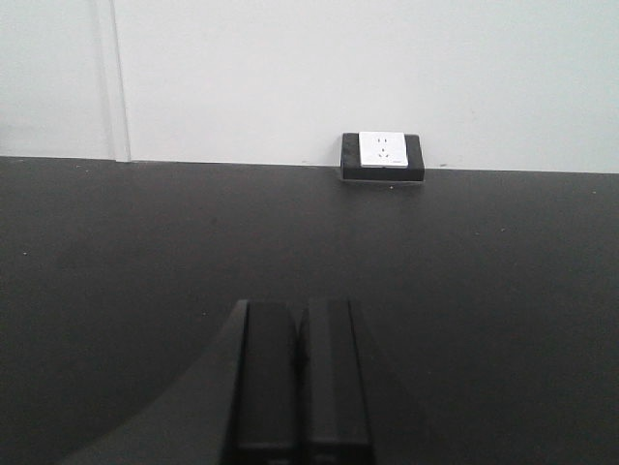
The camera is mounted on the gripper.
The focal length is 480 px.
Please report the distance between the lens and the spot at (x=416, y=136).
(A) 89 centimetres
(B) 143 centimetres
A
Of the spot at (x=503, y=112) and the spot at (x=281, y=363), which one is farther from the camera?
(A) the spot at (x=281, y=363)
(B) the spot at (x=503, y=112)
B
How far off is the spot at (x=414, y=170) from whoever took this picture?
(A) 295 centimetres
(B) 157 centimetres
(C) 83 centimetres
C
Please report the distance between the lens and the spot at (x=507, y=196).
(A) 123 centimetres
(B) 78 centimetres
B
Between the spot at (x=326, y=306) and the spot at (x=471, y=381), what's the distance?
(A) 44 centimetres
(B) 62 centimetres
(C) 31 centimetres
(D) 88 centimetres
C
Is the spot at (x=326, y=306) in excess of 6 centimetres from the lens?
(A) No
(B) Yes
B
